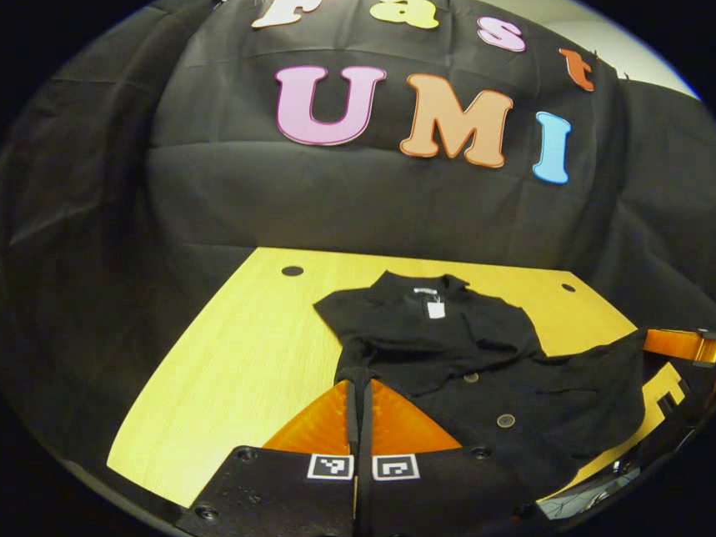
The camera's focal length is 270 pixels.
Question: Does point (411, 271) fall at a range of less than 120 cm from the camera?
A. No
B. Yes
Answer: B

Question: Am I right that point (455, 83) is closer to the camera than point (354, 449), or not?
A. No
B. Yes
Answer: A

Question: At what distance from the camera does point (284, 325) appear?
A. 41.2 cm
B. 160.9 cm
C. 81.4 cm
Answer: A

